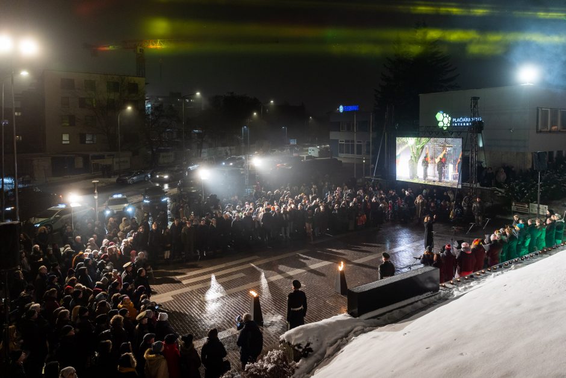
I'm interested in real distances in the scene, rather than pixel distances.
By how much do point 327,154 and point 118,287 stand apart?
55568 mm

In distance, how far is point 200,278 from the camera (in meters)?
13.7

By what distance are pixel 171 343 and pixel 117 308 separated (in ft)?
7.39

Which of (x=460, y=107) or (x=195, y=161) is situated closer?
(x=460, y=107)

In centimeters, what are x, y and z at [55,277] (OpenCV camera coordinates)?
(-521, 201, 978)

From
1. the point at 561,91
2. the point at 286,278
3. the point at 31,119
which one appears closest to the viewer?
the point at 286,278

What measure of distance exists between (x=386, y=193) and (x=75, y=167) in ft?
112

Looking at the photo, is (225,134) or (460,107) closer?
(460,107)

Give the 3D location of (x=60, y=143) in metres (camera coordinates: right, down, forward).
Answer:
(-25.99, -5.28, 49.97)

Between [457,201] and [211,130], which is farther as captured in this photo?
[211,130]

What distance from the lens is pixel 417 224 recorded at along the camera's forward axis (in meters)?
21.9

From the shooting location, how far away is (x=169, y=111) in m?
66.8

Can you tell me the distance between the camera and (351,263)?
15094 mm

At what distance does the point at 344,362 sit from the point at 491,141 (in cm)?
2755

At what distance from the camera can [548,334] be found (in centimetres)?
477

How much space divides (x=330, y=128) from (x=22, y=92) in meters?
39.0

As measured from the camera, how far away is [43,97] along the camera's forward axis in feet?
163

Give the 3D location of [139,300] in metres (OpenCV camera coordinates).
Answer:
(-3.15, 2.44, 9.37)

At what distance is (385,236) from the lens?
19.5 meters

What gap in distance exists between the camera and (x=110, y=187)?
37188mm

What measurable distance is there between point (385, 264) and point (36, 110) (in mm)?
51601

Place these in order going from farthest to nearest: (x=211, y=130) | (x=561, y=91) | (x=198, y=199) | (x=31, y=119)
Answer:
(x=211, y=130), (x=31, y=119), (x=561, y=91), (x=198, y=199)

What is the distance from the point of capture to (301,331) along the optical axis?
6.82 meters
